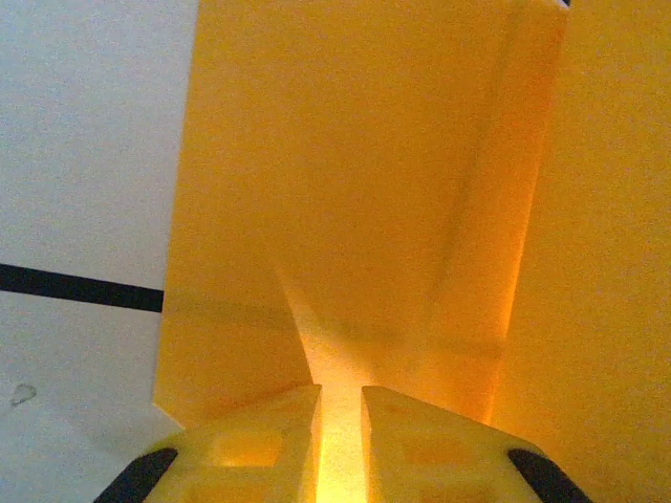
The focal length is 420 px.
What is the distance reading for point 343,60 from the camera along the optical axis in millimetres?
80

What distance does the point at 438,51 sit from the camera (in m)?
0.090

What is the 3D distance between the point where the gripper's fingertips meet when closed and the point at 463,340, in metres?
0.039

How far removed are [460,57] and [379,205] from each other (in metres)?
0.039

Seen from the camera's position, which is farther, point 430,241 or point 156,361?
point 430,241

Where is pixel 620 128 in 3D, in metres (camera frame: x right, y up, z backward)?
(0.055, 0.024, -0.078)

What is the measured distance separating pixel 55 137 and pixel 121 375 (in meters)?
0.040

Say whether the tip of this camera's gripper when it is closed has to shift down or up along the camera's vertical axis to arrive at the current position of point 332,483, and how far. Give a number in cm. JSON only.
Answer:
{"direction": "down", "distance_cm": 2.1}

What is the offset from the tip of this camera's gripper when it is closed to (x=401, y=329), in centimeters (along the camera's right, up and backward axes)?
(1.5, 1.6, -0.5)

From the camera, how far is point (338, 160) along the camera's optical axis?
0.274ft

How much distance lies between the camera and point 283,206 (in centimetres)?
8.0

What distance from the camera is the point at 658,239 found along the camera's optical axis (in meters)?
0.068

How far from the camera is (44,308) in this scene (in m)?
0.064

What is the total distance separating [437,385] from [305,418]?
0.157 ft

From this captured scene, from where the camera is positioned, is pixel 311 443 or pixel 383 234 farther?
pixel 383 234

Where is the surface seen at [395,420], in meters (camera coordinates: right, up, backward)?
(0.011, -0.030, -0.073)

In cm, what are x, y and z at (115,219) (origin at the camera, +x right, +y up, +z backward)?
(-3.5, 0.6, -6.7)

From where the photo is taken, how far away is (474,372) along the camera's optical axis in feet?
0.376

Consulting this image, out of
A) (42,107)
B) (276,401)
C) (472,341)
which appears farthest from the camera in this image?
(472,341)

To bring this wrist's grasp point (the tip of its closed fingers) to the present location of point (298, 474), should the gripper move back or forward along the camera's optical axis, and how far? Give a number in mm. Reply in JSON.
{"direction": "back", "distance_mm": 36}

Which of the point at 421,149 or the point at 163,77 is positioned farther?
the point at 421,149

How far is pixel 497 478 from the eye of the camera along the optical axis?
0.057 meters

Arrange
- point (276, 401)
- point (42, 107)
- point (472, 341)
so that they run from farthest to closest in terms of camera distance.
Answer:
point (472, 341), point (276, 401), point (42, 107)

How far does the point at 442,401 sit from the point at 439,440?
0.042m

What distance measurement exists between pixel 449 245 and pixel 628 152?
41mm

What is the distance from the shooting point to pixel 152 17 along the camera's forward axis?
0.065m
